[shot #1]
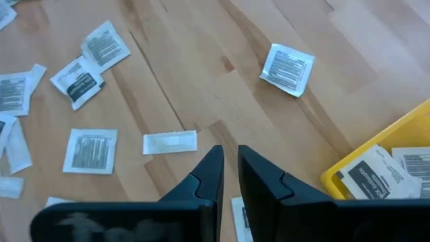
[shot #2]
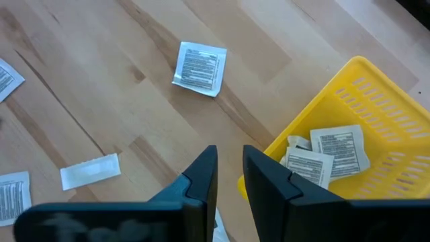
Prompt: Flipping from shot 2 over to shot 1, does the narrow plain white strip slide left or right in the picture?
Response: right

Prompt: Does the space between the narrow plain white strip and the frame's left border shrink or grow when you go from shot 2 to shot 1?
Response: grow

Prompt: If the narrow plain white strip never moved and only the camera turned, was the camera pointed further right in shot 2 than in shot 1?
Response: yes

